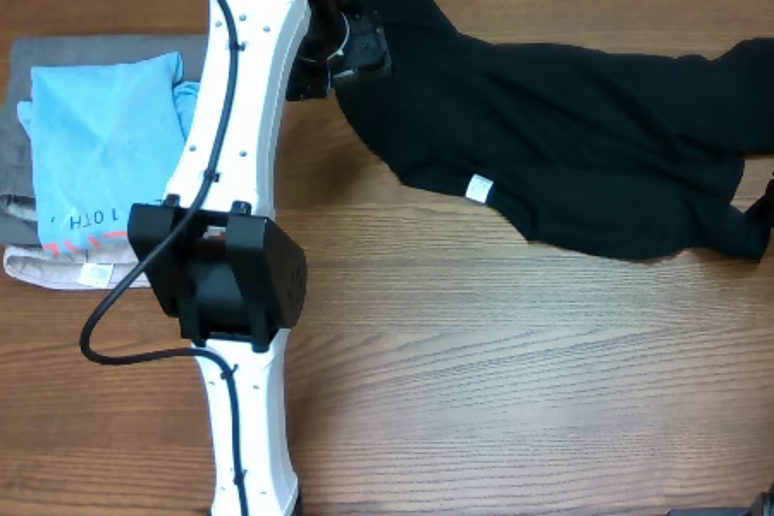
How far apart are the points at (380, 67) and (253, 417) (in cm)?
34.2
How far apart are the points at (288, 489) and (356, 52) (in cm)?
39.9
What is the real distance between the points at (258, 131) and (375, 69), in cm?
24.2
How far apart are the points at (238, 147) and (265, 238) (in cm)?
6.9
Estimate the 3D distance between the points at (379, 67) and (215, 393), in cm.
33.5
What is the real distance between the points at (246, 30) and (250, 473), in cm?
35.1
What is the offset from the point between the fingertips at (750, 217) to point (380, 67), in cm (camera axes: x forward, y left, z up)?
-12.1, 39.6, 14.3
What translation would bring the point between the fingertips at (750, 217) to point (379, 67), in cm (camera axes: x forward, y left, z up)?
-12.0, 39.8, 14.3
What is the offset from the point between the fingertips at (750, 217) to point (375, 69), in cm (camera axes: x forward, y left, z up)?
-12.0, 40.1, 14.2
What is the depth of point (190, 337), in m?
0.577
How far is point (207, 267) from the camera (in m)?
0.562
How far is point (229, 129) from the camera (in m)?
0.528
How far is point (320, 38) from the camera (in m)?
0.696
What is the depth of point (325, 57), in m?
0.717
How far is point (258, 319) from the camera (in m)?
0.565
